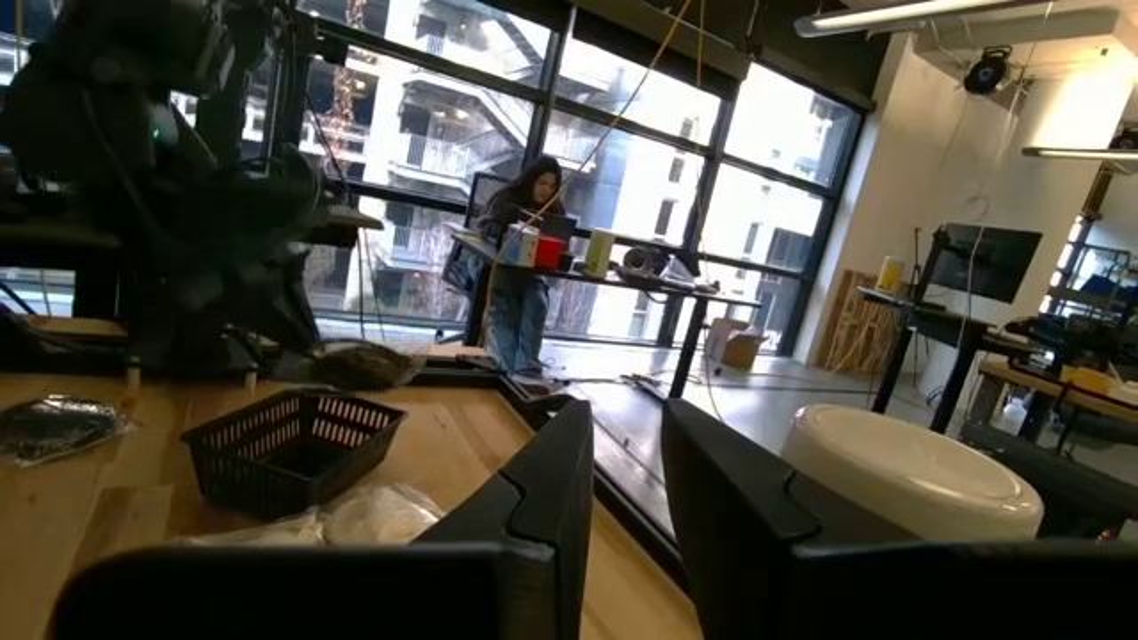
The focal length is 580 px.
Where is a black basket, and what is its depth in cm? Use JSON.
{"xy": [281, 452], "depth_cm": 52.1}
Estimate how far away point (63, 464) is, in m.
0.438
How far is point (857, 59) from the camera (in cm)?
430.1
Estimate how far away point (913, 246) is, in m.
4.874
